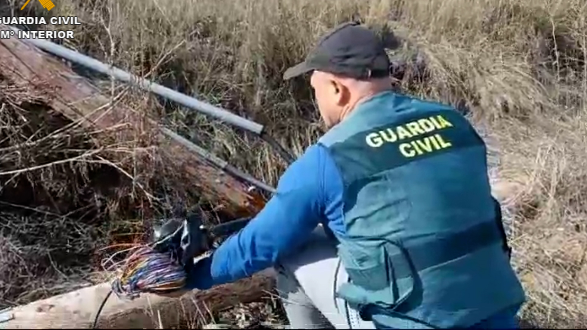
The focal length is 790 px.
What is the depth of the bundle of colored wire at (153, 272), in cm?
230.7
